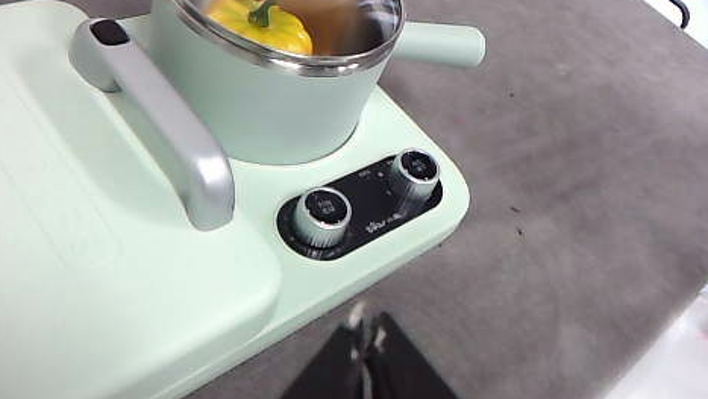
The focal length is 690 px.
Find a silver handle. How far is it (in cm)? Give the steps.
Position in the image: (108, 58)
Edge pixels: (84, 21), (231, 217)
Size in pixels = sqrt((231 - 84)**2 + (217 - 21)**2) = 245 px
Real size ~ 13.8 cm
Depth = focal length * real size / size in pixels = 690 * 13.8 / 245 = 38.9 cm
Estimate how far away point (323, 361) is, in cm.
10.2
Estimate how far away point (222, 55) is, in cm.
38.3
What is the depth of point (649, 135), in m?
0.724
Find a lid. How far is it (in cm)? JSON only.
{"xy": [281, 26], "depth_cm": 45.2}
